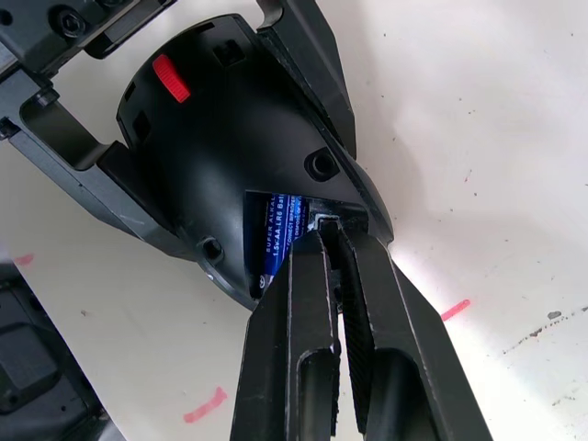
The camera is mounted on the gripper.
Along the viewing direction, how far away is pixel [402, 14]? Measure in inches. About 4.9 inches
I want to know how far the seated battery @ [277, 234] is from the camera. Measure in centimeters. About 11.4 centimeters
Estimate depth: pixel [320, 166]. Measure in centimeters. About 10.7 centimeters
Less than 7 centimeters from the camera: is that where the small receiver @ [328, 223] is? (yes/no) No
